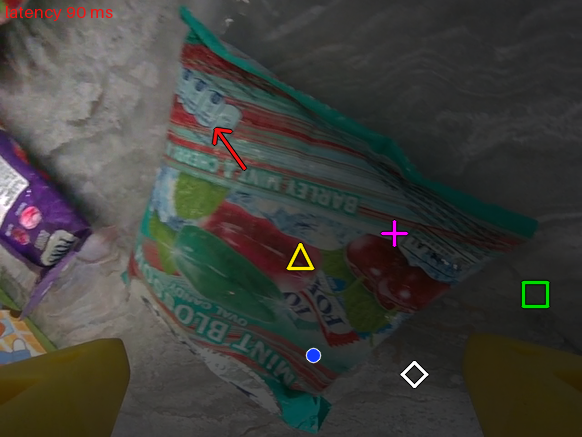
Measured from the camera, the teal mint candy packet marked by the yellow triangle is 12 cm away.
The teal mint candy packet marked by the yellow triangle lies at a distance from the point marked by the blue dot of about 4 cm.
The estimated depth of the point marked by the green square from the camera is 13 cm.
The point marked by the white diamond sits 17 cm from the camera.
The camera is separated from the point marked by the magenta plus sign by 10 cm.
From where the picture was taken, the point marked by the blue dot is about 14 cm away.
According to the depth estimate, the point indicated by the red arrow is 12 cm from the camera.
